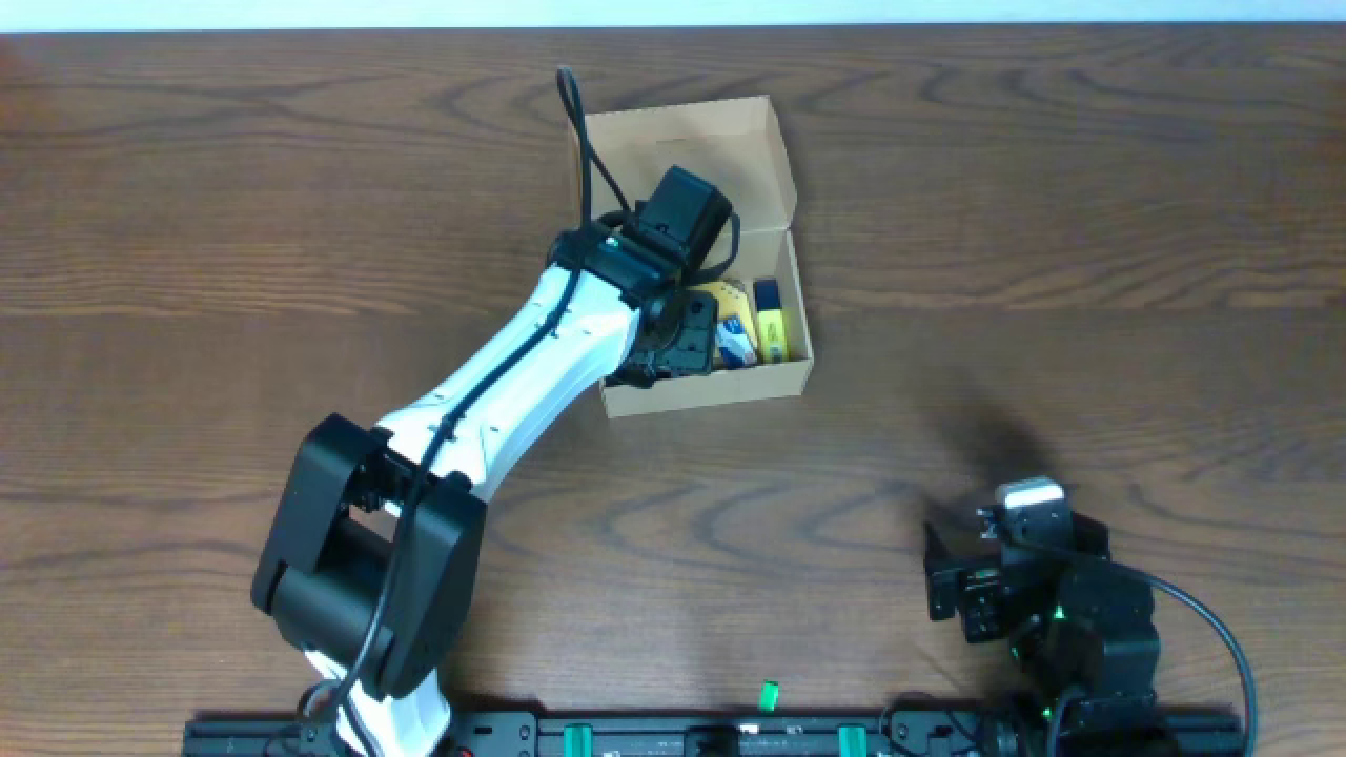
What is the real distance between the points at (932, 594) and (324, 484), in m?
0.482
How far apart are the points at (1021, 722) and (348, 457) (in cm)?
51.0
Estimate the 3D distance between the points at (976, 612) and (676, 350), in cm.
30.8
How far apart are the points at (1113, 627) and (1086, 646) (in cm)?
2.6
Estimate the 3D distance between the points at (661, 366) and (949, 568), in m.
0.272
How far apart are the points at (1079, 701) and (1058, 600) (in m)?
0.063
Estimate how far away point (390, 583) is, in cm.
45.6
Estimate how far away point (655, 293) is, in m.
0.594
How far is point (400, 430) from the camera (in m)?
0.474
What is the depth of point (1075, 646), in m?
0.609
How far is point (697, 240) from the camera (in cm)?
68.2
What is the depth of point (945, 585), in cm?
74.1
